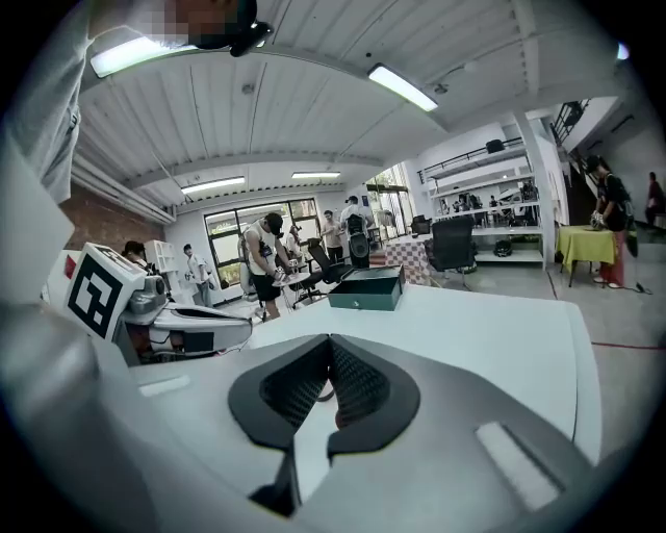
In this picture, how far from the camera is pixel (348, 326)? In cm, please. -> Close to 43.3 cm.
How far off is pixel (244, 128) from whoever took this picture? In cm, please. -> 168.4 cm or so.
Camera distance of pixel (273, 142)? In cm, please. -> I'd estimate 222.8 cm.
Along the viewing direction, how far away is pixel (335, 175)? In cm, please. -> It's 345.5 cm away.
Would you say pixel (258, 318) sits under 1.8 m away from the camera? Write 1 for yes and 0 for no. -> 0
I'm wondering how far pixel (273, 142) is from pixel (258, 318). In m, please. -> roughly 3.139 m
